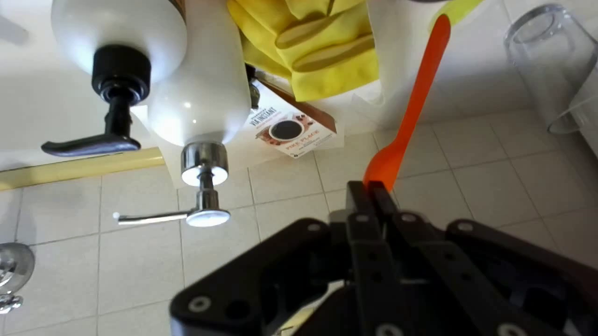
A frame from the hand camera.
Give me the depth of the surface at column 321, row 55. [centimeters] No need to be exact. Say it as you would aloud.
Thirty-five centimetres.
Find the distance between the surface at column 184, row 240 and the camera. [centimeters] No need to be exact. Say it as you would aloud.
Forty-eight centimetres.
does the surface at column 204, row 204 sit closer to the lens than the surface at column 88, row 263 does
Yes.
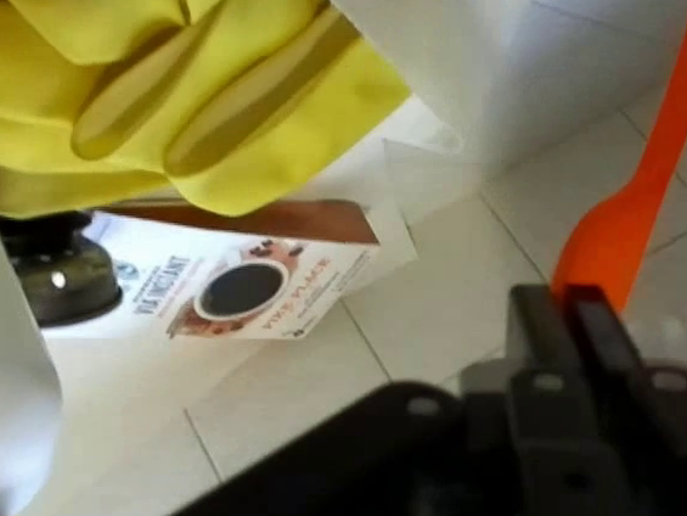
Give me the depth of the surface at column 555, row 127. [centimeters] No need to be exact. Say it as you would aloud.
Fifty-three centimetres.
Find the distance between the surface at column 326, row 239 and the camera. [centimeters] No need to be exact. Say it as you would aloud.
Forty-four centimetres.
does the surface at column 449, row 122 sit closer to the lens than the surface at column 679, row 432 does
No.
